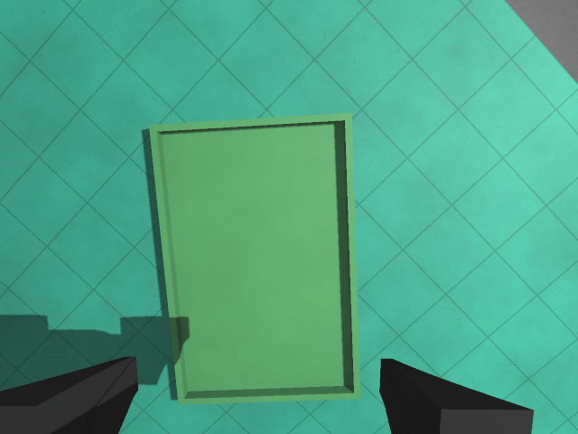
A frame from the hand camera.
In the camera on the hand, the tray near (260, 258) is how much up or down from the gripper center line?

Up by 0.4 cm

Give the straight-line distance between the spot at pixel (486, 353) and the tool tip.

About 20.2 cm

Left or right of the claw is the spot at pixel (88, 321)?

Left

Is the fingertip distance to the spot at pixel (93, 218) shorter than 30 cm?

Yes

